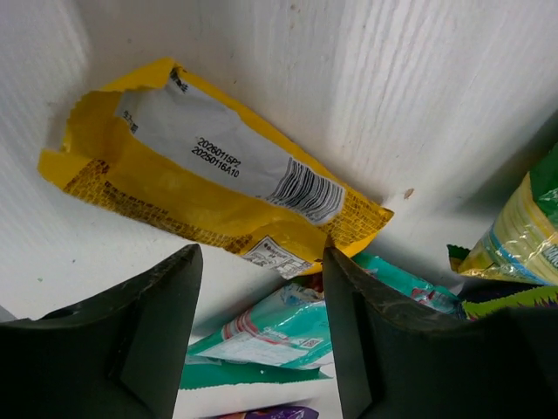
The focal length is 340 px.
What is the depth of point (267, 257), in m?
0.15
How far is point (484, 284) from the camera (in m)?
0.24
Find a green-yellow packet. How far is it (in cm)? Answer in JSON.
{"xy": [523, 231], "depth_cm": 13.7}
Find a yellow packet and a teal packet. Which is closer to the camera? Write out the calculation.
Yellow packet: at (200, 188), depth ≈ 10.5 cm
Teal packet: at (288, 332), depth ≈ 19.8 cm
Comparison: 10.5 < 19.8
Closer: yellow packet
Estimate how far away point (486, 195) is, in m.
0.17
